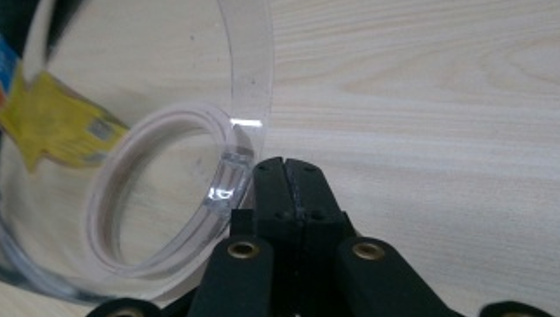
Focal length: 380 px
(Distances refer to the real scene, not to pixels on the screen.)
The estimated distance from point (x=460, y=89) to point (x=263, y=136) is 12.1 cm.
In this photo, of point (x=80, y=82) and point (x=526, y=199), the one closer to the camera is point (x=526, y=199).
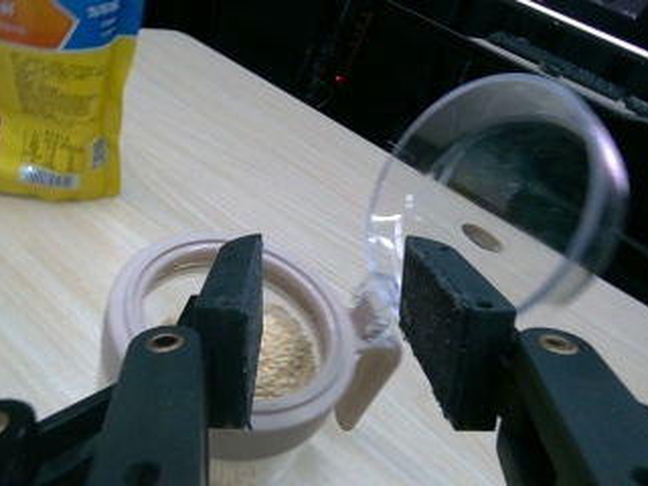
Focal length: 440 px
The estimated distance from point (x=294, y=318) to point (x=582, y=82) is 160.0 cm.
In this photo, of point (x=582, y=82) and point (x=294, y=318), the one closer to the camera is point (x=294, y=318).
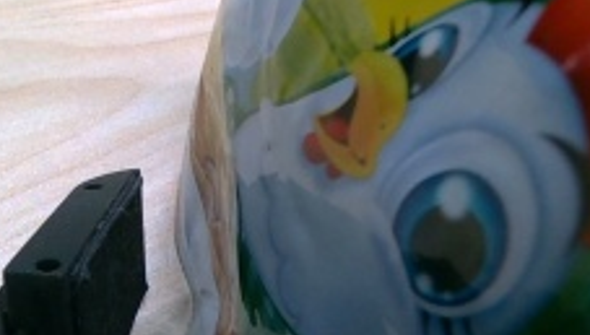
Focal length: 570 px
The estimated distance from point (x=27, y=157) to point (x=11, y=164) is 0.4 cm.
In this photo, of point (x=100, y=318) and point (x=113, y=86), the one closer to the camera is point (x=100, y=318).
